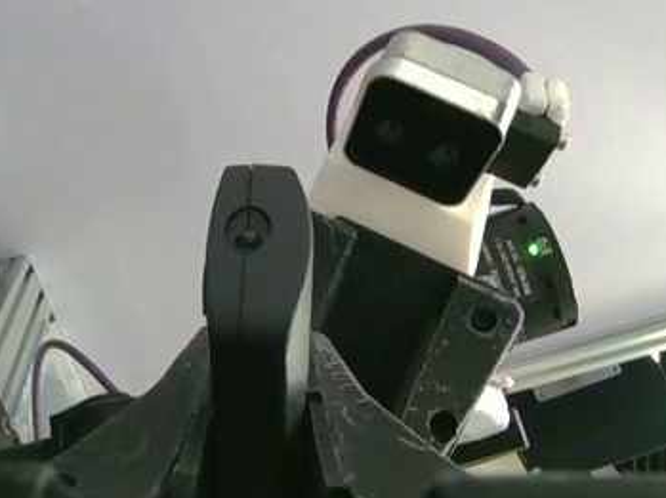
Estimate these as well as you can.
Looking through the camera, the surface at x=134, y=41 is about 0.66 meters away.
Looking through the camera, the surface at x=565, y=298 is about 0.30 meters away.
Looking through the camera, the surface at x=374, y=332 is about 0.23 meters away.
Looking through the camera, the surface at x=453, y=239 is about 0.24 meters away.
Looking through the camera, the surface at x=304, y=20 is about 0.69 meters away.
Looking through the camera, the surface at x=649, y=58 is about 0.76 meters away.
